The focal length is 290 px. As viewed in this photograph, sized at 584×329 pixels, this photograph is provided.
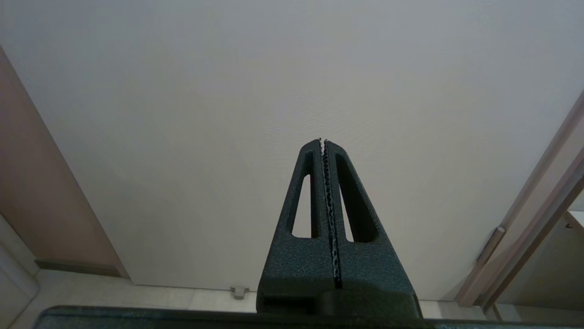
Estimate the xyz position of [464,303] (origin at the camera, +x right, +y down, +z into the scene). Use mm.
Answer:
(476, 389, 815)

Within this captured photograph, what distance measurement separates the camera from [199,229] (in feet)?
2.25

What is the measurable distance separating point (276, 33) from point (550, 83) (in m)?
0.40

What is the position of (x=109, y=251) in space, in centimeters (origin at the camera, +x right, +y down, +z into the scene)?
(-53.4, 24.8, 82.8)

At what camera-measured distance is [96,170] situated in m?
0.59

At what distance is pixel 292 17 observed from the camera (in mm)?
401

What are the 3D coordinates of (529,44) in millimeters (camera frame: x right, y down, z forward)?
(319, -164, 394)

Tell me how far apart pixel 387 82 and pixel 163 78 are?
35.3 centimetres

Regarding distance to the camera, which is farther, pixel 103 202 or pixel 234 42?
pixel 103 202

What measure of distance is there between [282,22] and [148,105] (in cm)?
27.1

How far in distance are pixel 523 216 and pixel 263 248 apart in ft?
1.82

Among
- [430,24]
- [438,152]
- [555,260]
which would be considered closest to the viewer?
[430,24]

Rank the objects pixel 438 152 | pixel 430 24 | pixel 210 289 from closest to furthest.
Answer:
pixel 430 24 → pixel 438 152 → pixel 210 289

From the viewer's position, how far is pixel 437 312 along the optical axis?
80.7 cm

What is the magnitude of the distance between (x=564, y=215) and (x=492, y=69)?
346mm

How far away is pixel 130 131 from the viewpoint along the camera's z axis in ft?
1.74

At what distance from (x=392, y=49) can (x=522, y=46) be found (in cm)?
17.3

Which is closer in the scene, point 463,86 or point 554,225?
point 463,86

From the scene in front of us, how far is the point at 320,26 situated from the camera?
15.91 inches

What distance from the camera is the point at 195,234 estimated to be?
0.70 metres

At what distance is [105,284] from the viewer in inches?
33.82

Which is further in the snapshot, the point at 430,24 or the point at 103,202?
the point at 103,202

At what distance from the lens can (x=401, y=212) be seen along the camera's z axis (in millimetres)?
605
